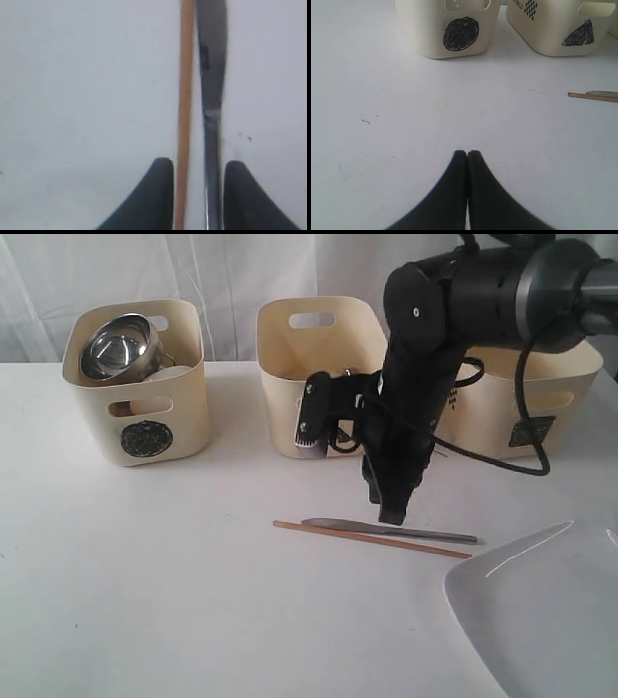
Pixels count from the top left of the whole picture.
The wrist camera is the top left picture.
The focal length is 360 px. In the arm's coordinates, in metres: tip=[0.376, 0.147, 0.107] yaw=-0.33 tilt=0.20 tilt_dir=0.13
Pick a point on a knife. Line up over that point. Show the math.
Knife: at (209, 43)
Where the gripper would land: (171, 117)
Gap right in the image ≈ 0.022 m
Gap up in the image ≈ 0.044 m
Image right, in the arm's axes = (cos(yaw), sin(yaw)) = (cos(-0.33), sin(-0.33)) = (0.946, -0.324)
Image up, in the arm's axes = (-sin(yaw), cos(yaw)) = (0.324, 0.946)
Move = gap right · image right + gap up · image up = 0.022 · (0.946, -0.324) + 0.044 · (0.324, 0.946) = (0.035, 0.034) m
New position = tip + move = (0.376, 0.147) + (0.035, 0.034) = (0.411, 0.181) m
Length of the move = √(0.035² + 0.034²) = 0.049 m
Lined up before moving (within 0.02 m)? 0.049 ≥ 0.02, so no
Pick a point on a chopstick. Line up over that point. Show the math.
Chopstick: at (186, 58)
Where the gripper would land: (171, 117)
Gap right in the image ≈ 0.008 m
Gap up in the image ≈ 0.035 m
Image right, in the arm's axes = (cos(yaw), sin(yaw)) = (cos(-0.33), sin(-0.33)) = (0.946, -0.324)
Image up, in the arm's axes = (-sin(yaw), cos(yaw)) = (0.324, 0.946)
Move = gap right · image right + gap up · image up = 0.008 · (0.946, -0.324) + 0.035 · (0.324, 0.946) = (0.019, 0.031) m
New position = tip + move = (0.376, 0.147) + (0.019, 0.031) = (0.395, 0.178) m
Length of the move = √(0.019² + 0.031²) = 0.036 m
Lined up before moving (within 0.02 m)? 0.036 ≥ 0.02, so no
